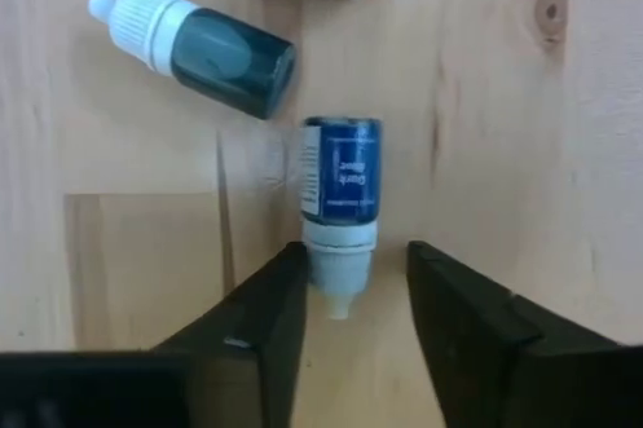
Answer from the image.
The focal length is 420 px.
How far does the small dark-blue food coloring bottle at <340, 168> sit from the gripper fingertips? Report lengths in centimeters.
3.2 cm away.
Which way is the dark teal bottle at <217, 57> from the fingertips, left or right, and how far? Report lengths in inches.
Maybe 1.3 in left.
